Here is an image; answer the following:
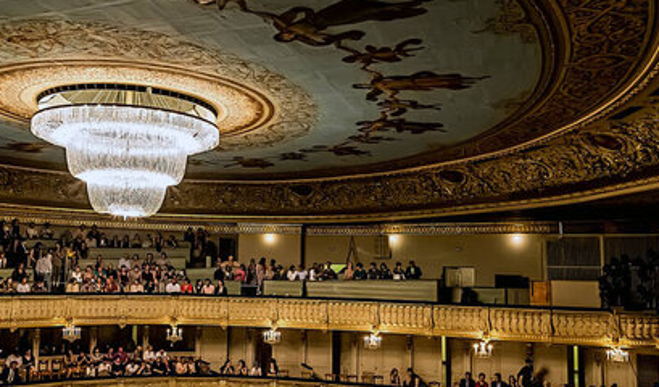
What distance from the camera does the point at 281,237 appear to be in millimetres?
30205

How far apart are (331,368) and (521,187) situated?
12.3m

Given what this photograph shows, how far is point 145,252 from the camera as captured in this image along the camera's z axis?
2966 centimetres

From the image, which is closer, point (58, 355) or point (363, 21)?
point (363, 21)

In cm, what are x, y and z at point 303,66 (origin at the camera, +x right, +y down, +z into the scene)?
(-46, -222, 1194)

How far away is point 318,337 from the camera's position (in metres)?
29.1

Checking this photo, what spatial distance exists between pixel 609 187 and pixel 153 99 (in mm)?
12071

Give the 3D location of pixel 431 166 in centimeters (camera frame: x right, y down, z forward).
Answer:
(309, -82, 2131)

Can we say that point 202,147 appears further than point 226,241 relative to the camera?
No

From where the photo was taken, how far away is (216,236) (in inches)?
1225

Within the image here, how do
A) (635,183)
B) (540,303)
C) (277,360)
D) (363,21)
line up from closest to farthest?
(363,21)
(635,183)
(540,303)
(277,360)

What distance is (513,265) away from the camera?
26531 mm

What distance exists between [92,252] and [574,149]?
1979 cm

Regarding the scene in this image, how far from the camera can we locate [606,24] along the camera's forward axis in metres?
9.39

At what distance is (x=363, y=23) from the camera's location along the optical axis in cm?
974

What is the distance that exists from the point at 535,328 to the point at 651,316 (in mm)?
3377

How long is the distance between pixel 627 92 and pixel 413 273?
48.6 feet

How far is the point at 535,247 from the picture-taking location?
1034 inches

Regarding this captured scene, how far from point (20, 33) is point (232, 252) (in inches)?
848

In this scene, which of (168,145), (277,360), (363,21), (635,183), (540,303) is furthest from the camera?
(277,360)

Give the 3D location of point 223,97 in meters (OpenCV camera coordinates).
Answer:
(-2.18, -1.97, 13.80)

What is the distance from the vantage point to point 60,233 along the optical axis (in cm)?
2834

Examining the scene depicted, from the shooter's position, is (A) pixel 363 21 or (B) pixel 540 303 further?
(B) pixel 540 303
